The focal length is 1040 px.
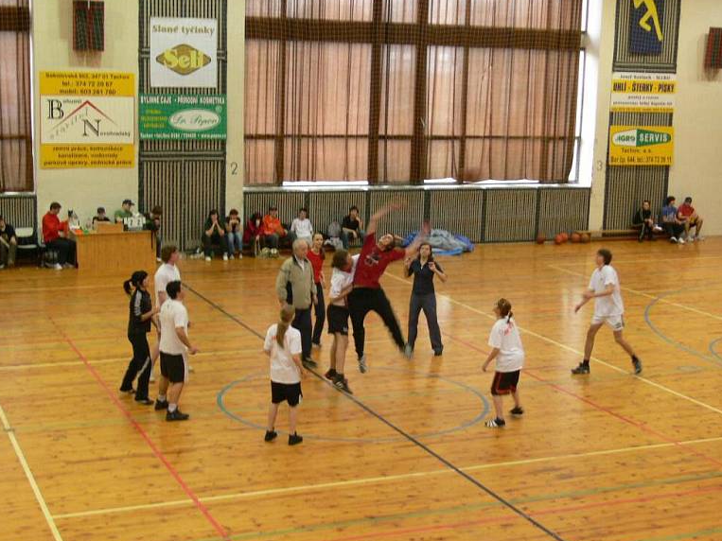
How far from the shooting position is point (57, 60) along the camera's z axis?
77.2 feet

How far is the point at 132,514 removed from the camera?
9886 millimetres

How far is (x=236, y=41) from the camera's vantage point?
25.2 meters

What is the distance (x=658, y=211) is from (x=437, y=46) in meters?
8.48

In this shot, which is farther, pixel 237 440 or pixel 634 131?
pixel 634 131

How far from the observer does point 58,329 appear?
56.6ft

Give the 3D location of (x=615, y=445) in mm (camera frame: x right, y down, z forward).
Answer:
(2988, 2061, 12226)

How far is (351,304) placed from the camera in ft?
46.8

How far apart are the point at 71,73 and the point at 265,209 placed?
18.8ft

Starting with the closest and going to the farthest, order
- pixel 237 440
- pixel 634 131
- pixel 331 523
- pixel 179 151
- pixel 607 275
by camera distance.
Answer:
1. pixel 331 523
2. pixel 237 440
3. pixel 607 275
4. pixel 179 151
5. pixel 634 131

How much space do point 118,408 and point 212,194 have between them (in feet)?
42.4

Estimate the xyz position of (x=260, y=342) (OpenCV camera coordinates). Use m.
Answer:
(-1.60, 1.16, 16.66)

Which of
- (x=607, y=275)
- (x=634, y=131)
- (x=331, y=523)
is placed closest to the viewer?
(x=331, y=523)

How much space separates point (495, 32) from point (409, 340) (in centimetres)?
1427

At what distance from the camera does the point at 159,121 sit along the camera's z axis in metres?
24.7

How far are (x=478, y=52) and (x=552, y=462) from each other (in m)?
18.1

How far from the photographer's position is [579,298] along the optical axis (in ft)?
69.4

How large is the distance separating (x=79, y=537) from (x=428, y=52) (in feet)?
66.3

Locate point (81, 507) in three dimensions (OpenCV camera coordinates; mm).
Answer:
(-2685, 2280, 10028)

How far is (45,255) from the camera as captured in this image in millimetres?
23001

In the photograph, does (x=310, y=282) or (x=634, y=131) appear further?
(x=634, y=131)

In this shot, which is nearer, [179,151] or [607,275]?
[607,275]

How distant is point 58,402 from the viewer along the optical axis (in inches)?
524
